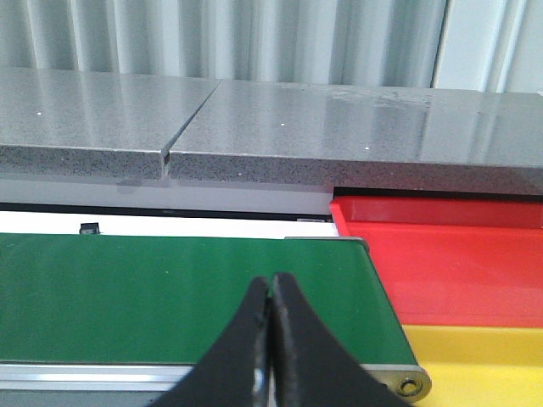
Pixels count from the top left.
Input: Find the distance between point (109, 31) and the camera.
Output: ~108.7 cm
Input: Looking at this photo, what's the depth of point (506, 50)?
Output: ~104.7 cm
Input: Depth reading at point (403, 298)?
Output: ~42.3 cm
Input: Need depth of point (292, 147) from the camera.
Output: ~56.9 cm
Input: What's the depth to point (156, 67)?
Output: ~112.4 cm
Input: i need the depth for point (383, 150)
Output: ~57.3 cm
